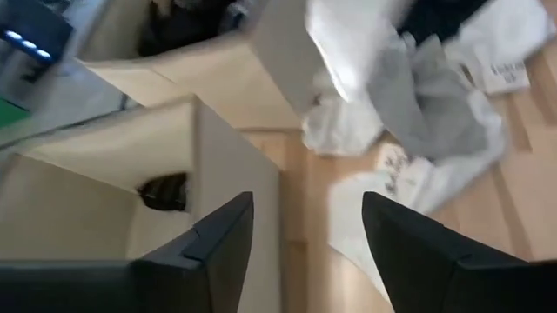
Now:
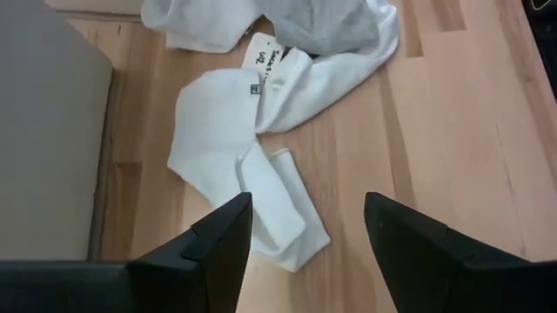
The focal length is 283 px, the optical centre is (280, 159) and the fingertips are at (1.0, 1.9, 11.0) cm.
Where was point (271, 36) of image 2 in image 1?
[396, 145]
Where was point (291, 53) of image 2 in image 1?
[416, 161]
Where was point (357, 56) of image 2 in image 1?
[471, 159]
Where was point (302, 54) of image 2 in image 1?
[425, 161]
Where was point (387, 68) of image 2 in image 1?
[500, 165]
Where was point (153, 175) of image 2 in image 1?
[317, 250]
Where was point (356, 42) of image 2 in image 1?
[469, 148]
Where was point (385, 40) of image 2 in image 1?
[494, 144]
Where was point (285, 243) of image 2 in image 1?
out of view
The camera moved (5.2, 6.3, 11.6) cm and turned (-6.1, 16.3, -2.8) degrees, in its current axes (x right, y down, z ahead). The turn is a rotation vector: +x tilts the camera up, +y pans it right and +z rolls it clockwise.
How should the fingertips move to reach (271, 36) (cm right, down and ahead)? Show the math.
Match in image 1: (396, 145)
Lens distortion: small
Corrected for the turn = (396, 145) rotated by (6.1, -16.3, 2.8) degrees = (312, 120)
Parallax in y = 120 - 36 = 84 px
Pixels from centre = 120 - 159 = -39 px
Depth = (focal length * move down - pixels from centre * move ahead) / parallax = (283 * 6.3 - (-39) * 11.6) / 84 = (1782.9 - (-452.4)) / 84 = 2235.3 / 84 = 26.6 cm
Right of the camera ~ -0.9 cm
Down from the camera ~ -11.7 cm
From the fingertips = (right, down, depth) - fingertips = (-0.9, -11.7, 26.6) - (1.0, 1.9, 11.0) = (-1.9, -13.6, 15.6) cm
Would the fingertips close on that exact spot? no
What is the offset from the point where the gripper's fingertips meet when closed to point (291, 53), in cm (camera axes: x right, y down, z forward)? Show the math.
Match in image 1: (416, 161)
Lens distortion: small
Corrected for the turn = (416, 161) rotated by (6.1, -16.3, 2.8) degrees = (327, 136)
Parallax in y = 136 - 53 = 83 px
Pixels from centre = 136 - 159 = -23 px
Depth = (focal length * move down - pixels from centre * move ahead) / parallax = (283 * 6.3 - (-23) * 11.6) / 83 = (1782.9 - (-266.8)) / 83 = 2049.7 / 83 = 24.7 cm
Right of the camera = (x - centre x) * depth / focal length = (291 - 280) * 24.7 / 283 = 1.0 cm
Down from the camera = (y - centre y) * depth / focal length = (53 - 159) * 24.7 / 283 = -9.3 cm
From the fingertips = (right, down, depth) - fingertips = (1.0, -9.3, 24.7) - (1.0, 1.9, 11.0) = (0.0, -11.2, 13.7) cm
Would the fingertips close on that exact spot? no
